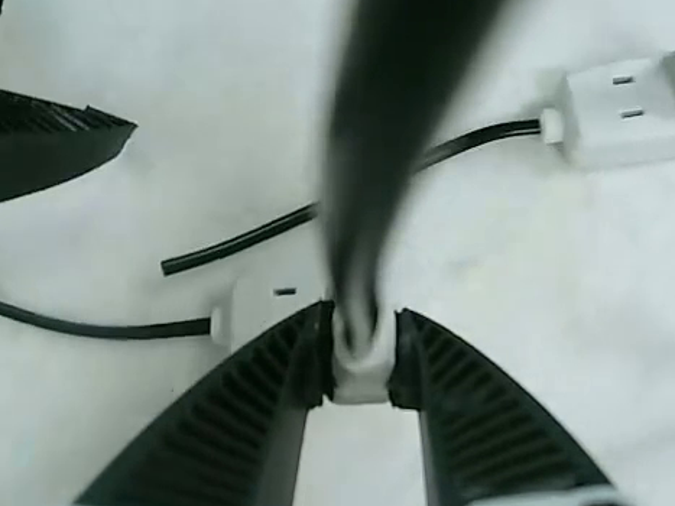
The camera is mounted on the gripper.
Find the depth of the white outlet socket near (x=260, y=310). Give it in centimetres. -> Approx. 21.5 cm.
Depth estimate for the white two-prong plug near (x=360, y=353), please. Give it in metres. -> Approx. 0.126 m.
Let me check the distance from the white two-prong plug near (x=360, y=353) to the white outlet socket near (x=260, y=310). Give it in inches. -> Approx. 3.7 in.
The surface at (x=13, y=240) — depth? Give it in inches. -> Approx. 9.6 in.
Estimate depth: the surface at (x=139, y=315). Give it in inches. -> Approx. 9.0 in.
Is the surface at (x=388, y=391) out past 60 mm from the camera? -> Yes.
